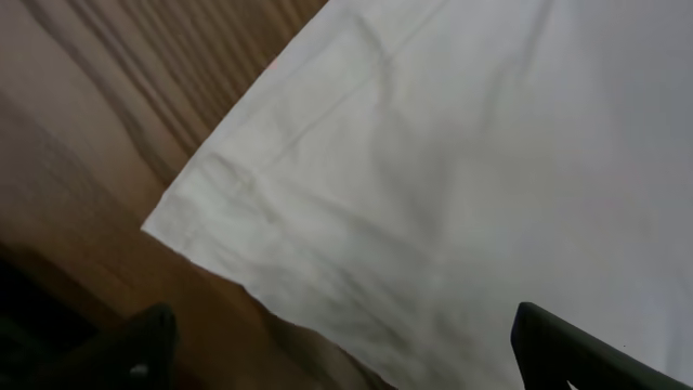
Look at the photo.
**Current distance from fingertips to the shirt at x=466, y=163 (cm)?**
Approx. 13.2 cm

